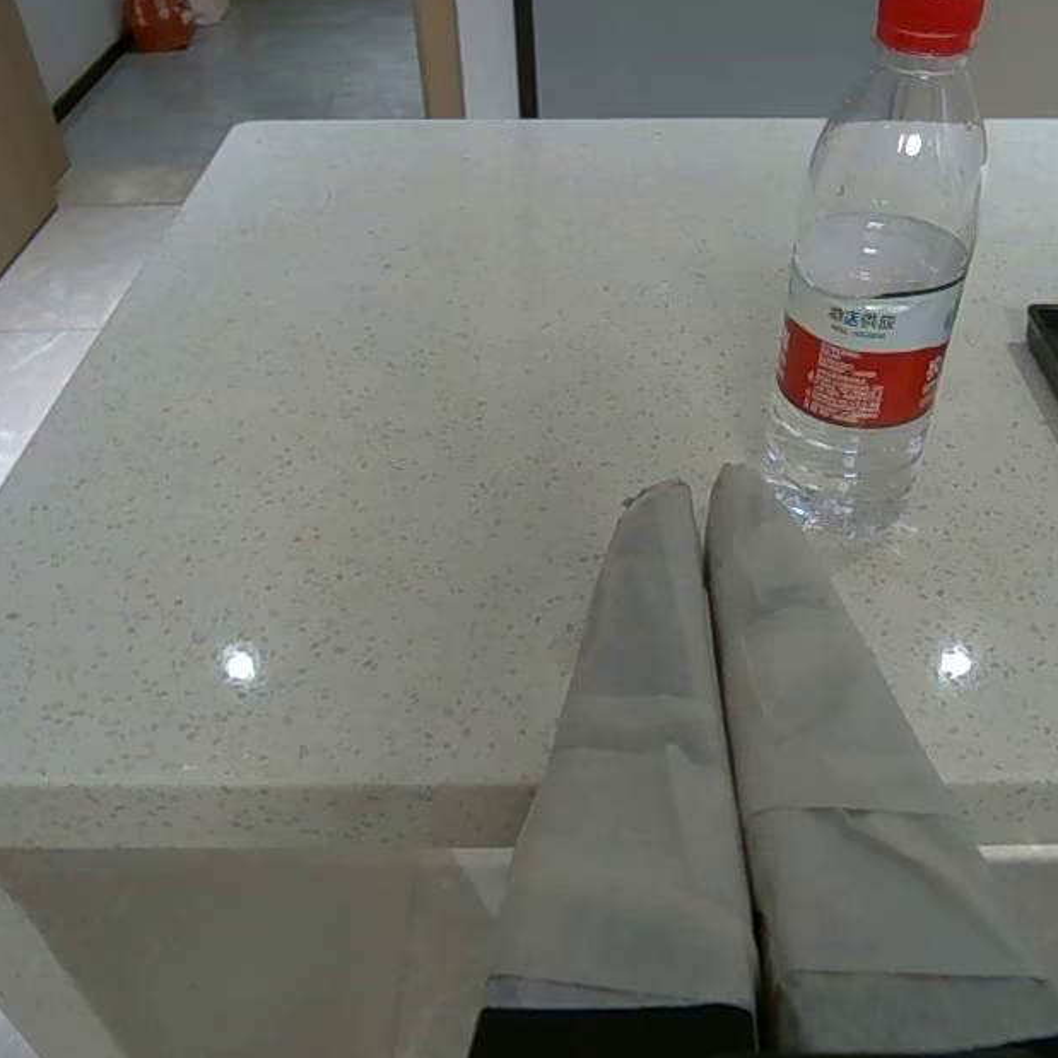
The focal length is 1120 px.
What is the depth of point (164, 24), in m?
3.169
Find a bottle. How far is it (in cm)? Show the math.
Location: (896, 163)
Edges: (797, 235), (968, 269)
Apparent size = sqrt((968 - 797)**2 + (269 - 235)**2) = 174 px
Real size ~ 6.1 cm
Distance from the camera = focal length * real size / apparent size = 1120 * 6.1 / 174 = 39.3 cm
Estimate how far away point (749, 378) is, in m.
0.553
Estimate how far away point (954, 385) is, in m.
0.549
